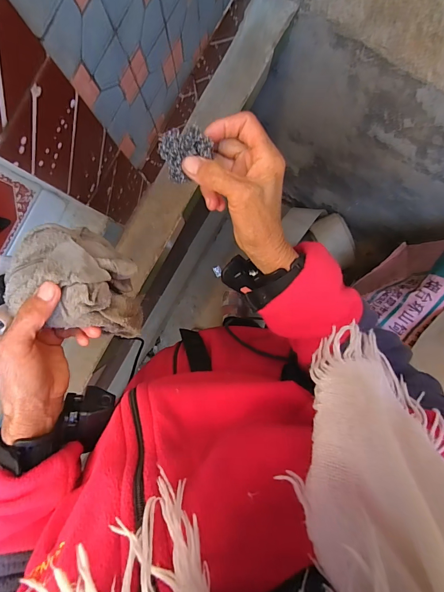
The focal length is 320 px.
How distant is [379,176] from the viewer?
817 millimetres

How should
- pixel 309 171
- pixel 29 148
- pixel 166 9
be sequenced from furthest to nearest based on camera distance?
pixel 309 171 > pixel 166 9 > pixel 29 148

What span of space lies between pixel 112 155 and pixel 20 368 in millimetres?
238

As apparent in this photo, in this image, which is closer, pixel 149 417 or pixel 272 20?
pixel 149 417

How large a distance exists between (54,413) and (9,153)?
0.700 ft

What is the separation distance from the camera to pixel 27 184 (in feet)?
1.164

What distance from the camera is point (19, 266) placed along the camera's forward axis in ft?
0.828

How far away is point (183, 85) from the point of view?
43.5cm

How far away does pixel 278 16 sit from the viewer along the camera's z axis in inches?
19.51

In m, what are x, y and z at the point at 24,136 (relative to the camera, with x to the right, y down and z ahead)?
(-0.140, -0.113, 0.228)

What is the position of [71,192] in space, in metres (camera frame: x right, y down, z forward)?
(-0.149, -0.103, 0.319)

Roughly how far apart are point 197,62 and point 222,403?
441 millimetres

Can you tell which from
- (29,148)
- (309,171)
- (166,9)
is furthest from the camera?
(309,171)

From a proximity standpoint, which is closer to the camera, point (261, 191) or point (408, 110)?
point (261, 191)

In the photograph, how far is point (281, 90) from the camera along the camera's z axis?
2.357 feet

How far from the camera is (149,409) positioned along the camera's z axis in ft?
0.916

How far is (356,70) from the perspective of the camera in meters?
0.556

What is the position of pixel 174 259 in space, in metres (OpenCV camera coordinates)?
(-0.172, -0.133, 1.176)

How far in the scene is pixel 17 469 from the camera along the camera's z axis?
0.259 meters

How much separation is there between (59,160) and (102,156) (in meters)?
0.067

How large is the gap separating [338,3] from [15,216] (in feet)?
1.726

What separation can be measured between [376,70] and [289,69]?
0.617 ft

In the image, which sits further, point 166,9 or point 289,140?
point 289,140
